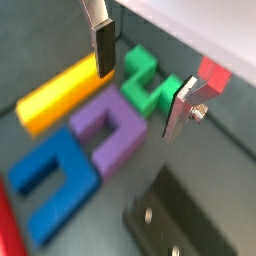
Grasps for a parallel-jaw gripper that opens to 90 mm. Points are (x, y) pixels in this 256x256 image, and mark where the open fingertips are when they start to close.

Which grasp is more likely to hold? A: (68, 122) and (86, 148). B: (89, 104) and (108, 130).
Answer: B

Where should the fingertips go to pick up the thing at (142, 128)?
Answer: [[105, 135], [132, 169]]

